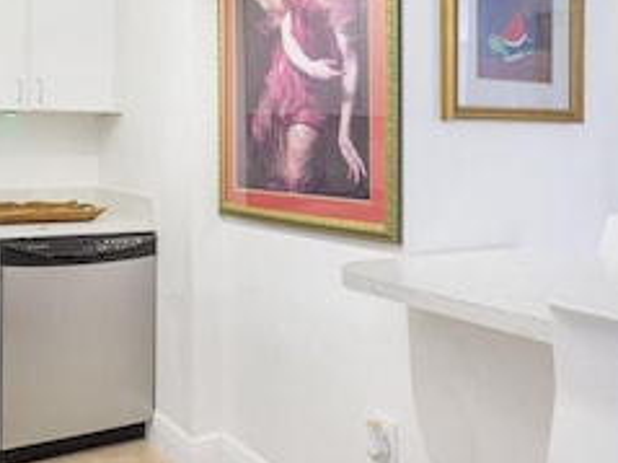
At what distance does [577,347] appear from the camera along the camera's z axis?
107 cm

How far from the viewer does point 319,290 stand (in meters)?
2.29

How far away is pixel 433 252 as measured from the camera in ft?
6.64

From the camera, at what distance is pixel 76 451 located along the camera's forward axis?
283cm

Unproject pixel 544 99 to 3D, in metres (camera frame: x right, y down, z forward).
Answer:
(0.69, -0.41, 2.26)

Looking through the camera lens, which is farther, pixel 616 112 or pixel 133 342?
pixel 616 112

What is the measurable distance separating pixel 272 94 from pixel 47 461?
1.66 metres

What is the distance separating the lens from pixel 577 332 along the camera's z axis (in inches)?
41.9

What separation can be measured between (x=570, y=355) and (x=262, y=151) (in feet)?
5.01

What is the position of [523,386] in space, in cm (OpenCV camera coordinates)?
(45, 33, 169)

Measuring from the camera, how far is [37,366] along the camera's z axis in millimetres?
2629

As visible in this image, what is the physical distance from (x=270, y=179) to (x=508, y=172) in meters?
0.75

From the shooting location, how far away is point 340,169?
7.11ft

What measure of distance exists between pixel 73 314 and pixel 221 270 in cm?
60

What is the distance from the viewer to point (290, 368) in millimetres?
2427

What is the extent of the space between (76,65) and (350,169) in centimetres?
153

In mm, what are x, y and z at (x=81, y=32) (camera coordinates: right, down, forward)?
(-1025, -892, 2981)

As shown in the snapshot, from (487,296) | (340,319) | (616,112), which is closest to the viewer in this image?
(487,296)

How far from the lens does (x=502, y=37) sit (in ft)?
6.95

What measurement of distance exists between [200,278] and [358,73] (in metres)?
1.05

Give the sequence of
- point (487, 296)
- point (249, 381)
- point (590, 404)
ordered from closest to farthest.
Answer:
point (590, 404) < point (487, 296) < point (249, 381)

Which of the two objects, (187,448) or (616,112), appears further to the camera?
(616,112)
